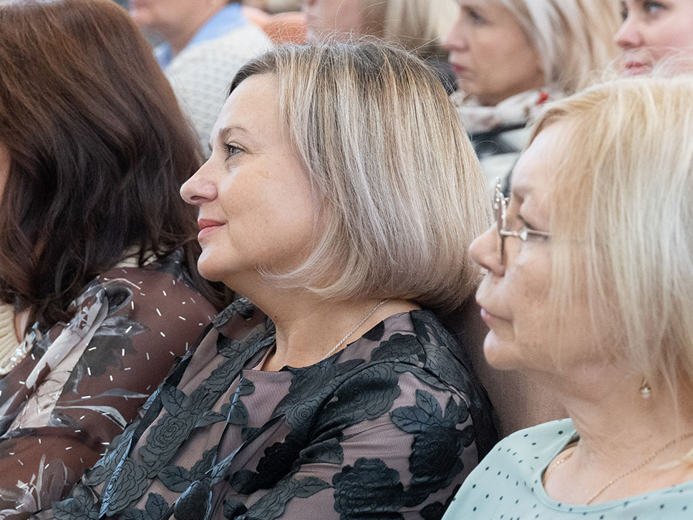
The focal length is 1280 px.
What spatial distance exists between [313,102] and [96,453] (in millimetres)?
571

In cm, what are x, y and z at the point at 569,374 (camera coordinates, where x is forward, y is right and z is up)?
(127, 22, -11)

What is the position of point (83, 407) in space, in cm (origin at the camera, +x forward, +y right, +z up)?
(172, -36, -20)

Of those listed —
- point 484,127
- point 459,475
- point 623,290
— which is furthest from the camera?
point 484,127

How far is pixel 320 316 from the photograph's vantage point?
1585 millimetres

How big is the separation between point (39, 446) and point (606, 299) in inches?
33.0

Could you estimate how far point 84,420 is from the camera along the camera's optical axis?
5.62ft

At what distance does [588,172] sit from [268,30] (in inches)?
67.5

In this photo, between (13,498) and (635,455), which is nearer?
(635,455)

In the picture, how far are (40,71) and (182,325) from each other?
1.44 feet

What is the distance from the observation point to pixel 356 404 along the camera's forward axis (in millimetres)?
1438

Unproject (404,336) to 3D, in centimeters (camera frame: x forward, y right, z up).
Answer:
(151, 7, -9)

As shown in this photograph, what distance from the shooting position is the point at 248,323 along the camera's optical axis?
1.75 meters

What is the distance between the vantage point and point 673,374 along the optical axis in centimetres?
123

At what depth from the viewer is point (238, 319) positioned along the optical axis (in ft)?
5.75

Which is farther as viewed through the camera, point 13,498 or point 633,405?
point 13,498

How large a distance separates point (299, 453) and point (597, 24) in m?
1.79

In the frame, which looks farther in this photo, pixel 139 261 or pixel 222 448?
pixel 139 261

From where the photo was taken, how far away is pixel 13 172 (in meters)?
1.89

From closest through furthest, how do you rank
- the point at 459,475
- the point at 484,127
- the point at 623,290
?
the point at 623,290, the point at 459,475, the point at 484,127

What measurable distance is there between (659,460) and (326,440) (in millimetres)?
364

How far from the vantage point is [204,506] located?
4.96 ft

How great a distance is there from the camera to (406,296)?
1587 mm
